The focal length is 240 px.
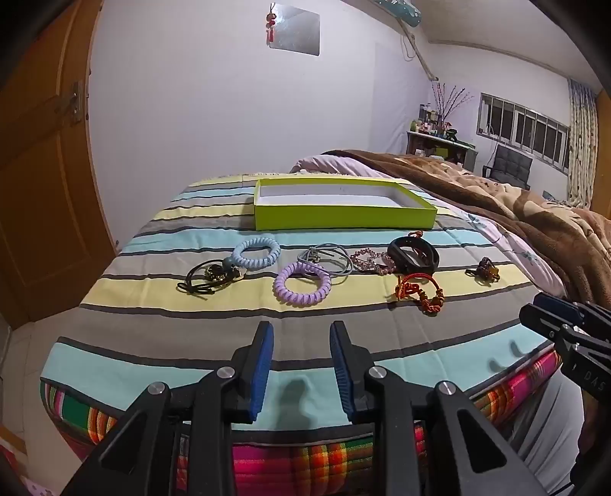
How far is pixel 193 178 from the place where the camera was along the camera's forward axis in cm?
119.8

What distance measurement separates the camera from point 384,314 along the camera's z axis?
0.188 m

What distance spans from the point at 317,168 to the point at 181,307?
76.4cm

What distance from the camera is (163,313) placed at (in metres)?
0.177

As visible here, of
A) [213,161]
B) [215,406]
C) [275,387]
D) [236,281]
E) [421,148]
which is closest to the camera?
[215,406]

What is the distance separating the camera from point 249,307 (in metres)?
0.192

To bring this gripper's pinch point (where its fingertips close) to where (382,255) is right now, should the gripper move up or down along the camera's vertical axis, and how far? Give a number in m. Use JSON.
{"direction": "up", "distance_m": 0.048}

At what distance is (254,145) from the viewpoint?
4.296 feet

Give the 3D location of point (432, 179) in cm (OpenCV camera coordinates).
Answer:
(48.0, -32.2, 72.8)

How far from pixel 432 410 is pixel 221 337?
146 mm

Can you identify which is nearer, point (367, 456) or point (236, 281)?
point (367, 456)

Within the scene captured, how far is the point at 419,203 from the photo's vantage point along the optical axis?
37.1 cm

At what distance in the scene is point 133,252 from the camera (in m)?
0.257

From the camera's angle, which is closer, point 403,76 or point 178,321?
point 178,321

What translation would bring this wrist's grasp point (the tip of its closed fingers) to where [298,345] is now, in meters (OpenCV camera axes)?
(-0.003, 0.022, 0.031)

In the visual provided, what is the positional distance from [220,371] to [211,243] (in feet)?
0.745

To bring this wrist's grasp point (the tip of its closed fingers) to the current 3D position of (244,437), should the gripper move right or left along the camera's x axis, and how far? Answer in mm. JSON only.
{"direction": "left", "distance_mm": 32}

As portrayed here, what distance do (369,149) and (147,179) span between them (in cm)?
181.1

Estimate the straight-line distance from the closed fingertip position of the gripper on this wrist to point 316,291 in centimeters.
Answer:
7.7

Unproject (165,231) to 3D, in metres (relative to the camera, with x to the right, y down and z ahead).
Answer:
(-0.201, -0.052, 0.298)

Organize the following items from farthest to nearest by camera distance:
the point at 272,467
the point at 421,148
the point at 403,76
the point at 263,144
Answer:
the point at 421,148 > the point at 403,76 > the point at 263,144 > the point at 272,467

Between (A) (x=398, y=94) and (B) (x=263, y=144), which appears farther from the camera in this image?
(A) (x=398, y=94)

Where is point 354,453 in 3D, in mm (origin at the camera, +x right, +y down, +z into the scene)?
(28, 104, 97)

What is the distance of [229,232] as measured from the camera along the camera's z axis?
0.301 meters

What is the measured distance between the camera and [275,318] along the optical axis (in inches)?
7.20

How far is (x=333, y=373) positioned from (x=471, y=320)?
0.482 feet

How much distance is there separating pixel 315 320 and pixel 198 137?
4.358ft
